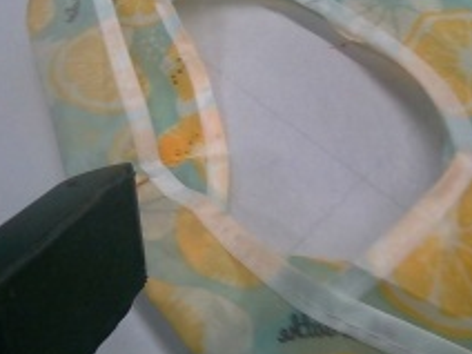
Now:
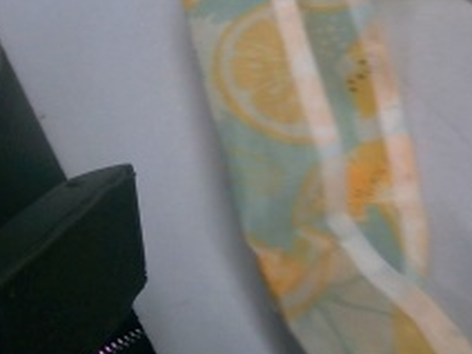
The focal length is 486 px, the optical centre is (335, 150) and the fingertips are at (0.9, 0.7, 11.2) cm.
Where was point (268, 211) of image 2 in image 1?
[88, 160]
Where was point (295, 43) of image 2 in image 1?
[115, 48]
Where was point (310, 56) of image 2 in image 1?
[127, 55]
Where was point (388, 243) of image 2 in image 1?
[195, 179]
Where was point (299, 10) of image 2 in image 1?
[121, 26]
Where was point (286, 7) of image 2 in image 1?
[109, 25]
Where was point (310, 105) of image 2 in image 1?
[124, 86]
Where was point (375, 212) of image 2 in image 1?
[189, 162]
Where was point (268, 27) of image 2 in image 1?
[95, 40]
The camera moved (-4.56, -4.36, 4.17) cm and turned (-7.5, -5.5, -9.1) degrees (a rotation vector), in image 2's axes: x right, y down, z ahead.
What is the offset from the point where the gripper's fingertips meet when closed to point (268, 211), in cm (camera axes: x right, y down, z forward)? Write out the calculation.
In image 1: (88, 160)
Lens distortion: small
With the camera's turn undone = (88, 160) rotated by (7.5, 5.5, 9.1) degrees = (148, 63)
Parallax in y = 63 - 211 = -148 px
Pixels from centre = 63 - 150 = -87 px
Depth = (focal length * move down - pixels from centre * move ahead) / parallax = (486 * (-4.36) - (-87) * 4.17) / (-148) = (-2118.96 - (-362.79)) / (-148) = -1756.17 / (-148) = 11.9 cm
Right of the camera = (x - centre x) * depth / focal length = (268 - 335) * 11.9 / 486 = -1.6 cm
Down from the camera = (y - centre y) * depth / focal length = (211 - 150) * 11.9 / 486 = 1.5 cm
Offset = (right, down, depth) - fingertips = (-1.6, 1.5, 11.9) - (0.9, 0.7, 11.2) = (-2.5, 0.8, 0.7) cm
Is that point where the fingertips would close? maybe
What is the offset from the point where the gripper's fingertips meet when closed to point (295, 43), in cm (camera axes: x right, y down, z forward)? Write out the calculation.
In image 1: (115, 48)
Lens distortion: small
With the camera's turn undone = (115, 48) rotated by (7.5, 5.5, 9.1) degrees = (185, -46)
Parallax in x = 185 - 295 = -110 px
Pixels from centre = 185 - 335 = -150 px
Depth = (focal length * move right - pixels from centre * move ahead) / parallax = (486 * (-4.56) - (-150) * 4.17) / (-110) = (-2216.16 - (-625.5)) / (-110) = -1590.66 / (-110) = 14.5 cm
Right of the camera = (x - centre x) * depth / focal length = (295 - 335) * 14.5 / 486 = -1.2 cm
Down from the camera = (y - centre y) * depth / focal length = (43 - 150) * 14.5 / 486 = -3.2 cm
Offset = (right, down, depth) - fingertips = (-1.2, -3.2, 14.5) - (0.9, 0.7, 11.2) = (-2.1, -3.9, 3.3) cm
Is that point where the fingertips would close? no
